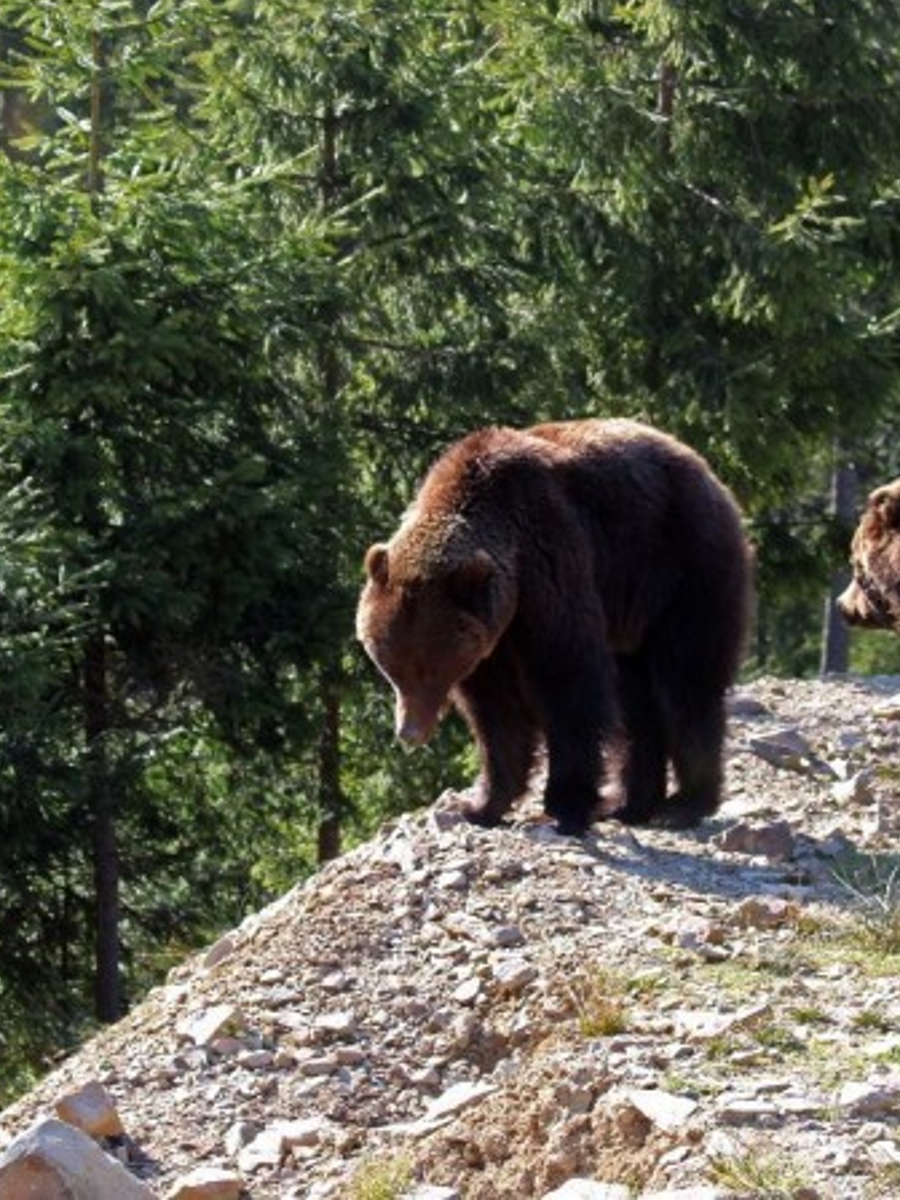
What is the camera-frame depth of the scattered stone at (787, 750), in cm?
2400.0
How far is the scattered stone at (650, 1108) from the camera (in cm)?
1299.2
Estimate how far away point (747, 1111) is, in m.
12.758
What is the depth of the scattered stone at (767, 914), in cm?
1681.2
